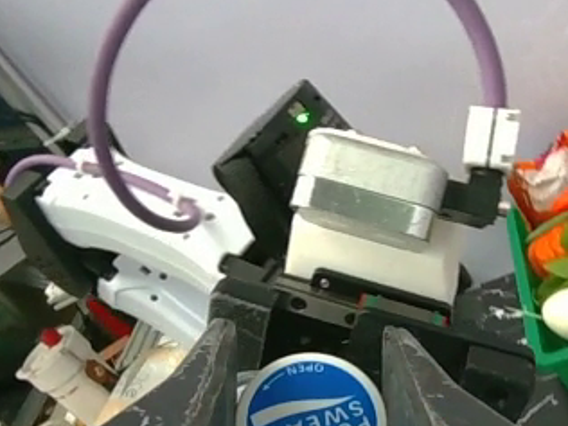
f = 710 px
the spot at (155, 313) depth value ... 55.1 centimetres.
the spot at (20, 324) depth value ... 309.6 centimetres.
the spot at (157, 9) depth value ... 74.3 centimetres.
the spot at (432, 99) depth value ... 73.5 centimetres.
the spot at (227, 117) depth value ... 80.0 centimetres.
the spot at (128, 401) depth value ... 88.7 centimetres.
